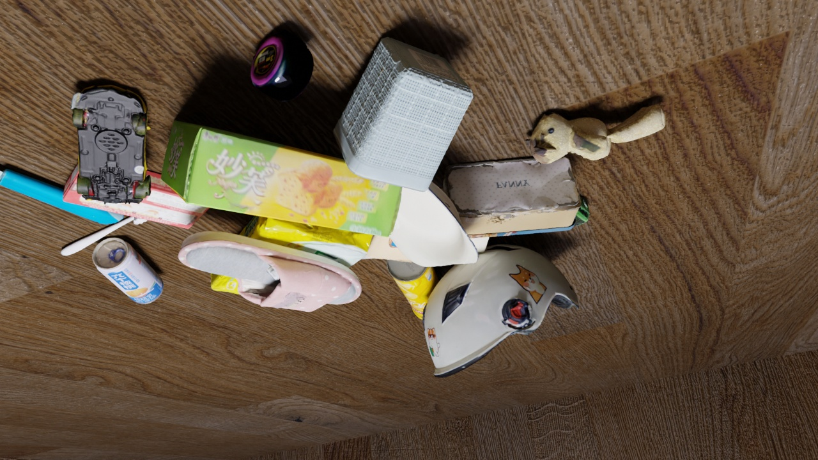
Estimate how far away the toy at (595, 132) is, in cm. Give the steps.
Endpoints: (528, 138), (664, 128)
True span ≈ 15.9 cm
Apparent span = √((664 - 528)² + (138 - 128)²) = 136 px
Focal length ≈ 590 px
Distance = focal length · true span / apparent span = 590 · 15.9 / 136 = 69.0 cm
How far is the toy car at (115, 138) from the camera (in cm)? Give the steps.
Endpoints: (107, 86), (116, 203)
True span ≈ 12.2 cm
Apparent span = √((116 - 107)² + (203 - 86)²) = 117 px
Distance = focal length · true span / apparent span = 590 · 12.2 / 117 = 61.5 cm
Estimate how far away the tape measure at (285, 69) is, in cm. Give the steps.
Endpoints: (281, 30), (281, 100)
True span ≈ 6.4 cm
Apparent span = 100 - 30 = 70 px
Distance = focal length · true span / apparent span = 590 · 6.4 / 70 = 53.9 cm
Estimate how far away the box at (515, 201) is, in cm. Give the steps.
Endpoints: (450, 199), (578, 189)
True span ≈ 16.7 cm
Apparent span = √((578 - 450)² + (199 - 189)²) = 128 px
Distance = focal length · true span / apparent span = 590 · 16.7 / 128 = 77.0 cm
